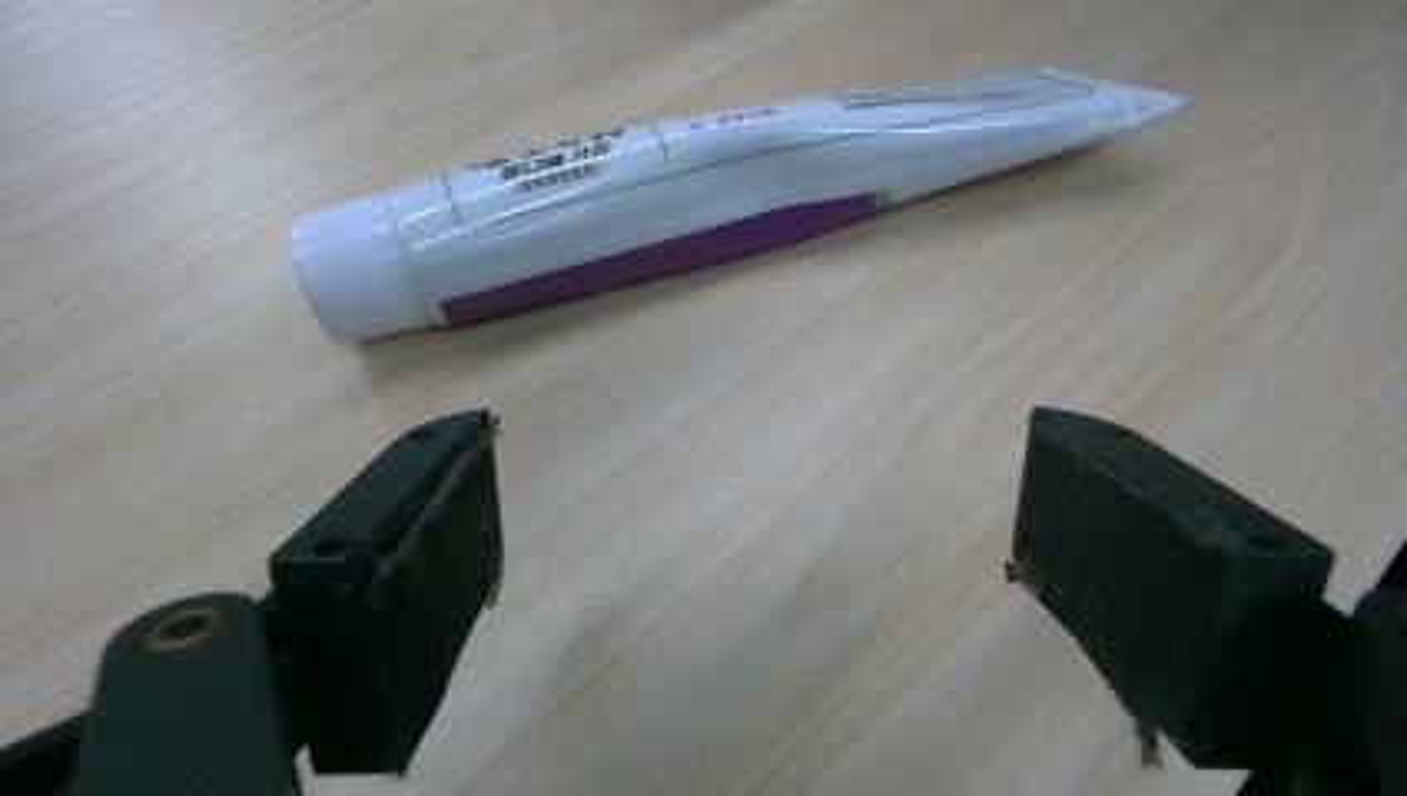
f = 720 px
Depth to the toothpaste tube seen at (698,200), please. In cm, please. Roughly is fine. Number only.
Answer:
15
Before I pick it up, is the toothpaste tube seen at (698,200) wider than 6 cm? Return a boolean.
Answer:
false
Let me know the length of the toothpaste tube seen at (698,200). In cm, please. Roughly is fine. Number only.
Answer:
19
